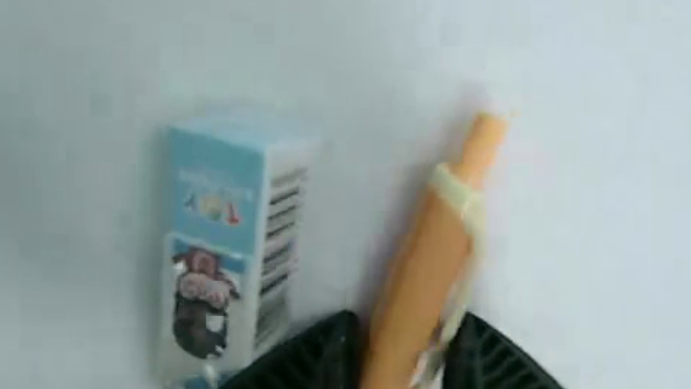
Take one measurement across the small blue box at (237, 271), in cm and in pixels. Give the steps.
Real size ≈ 2.5 cm
Edges: (160, 267), (294, 275)
Size in pixels = √((294 - 160)² + (275 - 267)²) = 134 px
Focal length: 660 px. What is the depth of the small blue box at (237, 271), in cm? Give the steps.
Distance from the camera = focal length × real size / size in pixels = 660 × 2.5 / 134 = 12.3 cm
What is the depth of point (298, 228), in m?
0.130
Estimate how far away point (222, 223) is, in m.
0.116
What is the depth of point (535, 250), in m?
0.130
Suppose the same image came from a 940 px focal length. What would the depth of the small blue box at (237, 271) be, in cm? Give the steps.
Distance from the camera = focal length × real size / size in pixels = 940 × 2.5 / 134 = 17.5 cm
